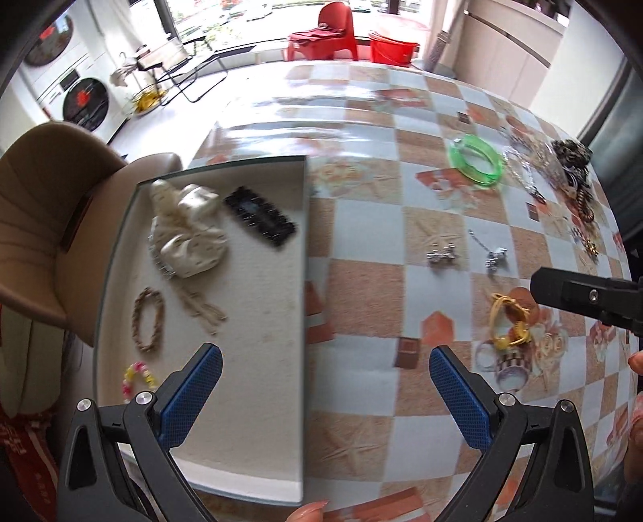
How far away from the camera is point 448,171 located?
247 millimetres

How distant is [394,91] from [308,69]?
163mm

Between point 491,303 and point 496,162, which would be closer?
point 491,303

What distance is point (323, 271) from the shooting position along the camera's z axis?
21.2cm

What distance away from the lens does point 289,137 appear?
0.895 ft

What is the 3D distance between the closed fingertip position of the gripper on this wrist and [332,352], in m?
0.064

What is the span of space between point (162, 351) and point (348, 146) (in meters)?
0.293

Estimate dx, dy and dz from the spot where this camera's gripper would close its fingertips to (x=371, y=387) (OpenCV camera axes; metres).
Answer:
(0.037, 0.054, 0.047)

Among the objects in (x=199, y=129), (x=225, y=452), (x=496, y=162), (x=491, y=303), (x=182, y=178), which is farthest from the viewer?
(x=199, y=129)

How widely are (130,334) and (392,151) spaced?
353 mm

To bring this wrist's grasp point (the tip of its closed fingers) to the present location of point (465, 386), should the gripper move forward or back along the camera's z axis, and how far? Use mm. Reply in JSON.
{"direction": "back", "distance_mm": 58}

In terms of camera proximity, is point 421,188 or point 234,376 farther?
point 421,188

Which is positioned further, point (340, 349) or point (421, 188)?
point (421, 188)

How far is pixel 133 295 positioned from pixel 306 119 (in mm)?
300

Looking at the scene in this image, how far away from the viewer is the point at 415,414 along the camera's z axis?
167 mm

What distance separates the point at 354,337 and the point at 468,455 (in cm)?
15.8

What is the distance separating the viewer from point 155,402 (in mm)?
61

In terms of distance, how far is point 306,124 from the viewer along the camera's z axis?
0.917ft

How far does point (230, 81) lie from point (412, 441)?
213.6 centimetres

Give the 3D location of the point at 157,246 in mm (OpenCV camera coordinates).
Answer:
(-170, -28, 210)

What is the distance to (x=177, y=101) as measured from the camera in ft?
4.369

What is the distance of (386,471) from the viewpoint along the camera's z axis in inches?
5.93

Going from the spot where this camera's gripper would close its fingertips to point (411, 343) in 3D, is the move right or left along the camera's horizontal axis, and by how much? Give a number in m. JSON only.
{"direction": "right", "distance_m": 0.071}

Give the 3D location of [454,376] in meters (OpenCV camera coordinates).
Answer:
(0.050, 0.039, 0.081)

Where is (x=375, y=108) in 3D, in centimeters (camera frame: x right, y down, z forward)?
(7.1, -23.3, 28.7)

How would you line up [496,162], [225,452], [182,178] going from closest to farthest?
[225,452]
[182,178]
[496,162]

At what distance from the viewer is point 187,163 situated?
1.052 metres
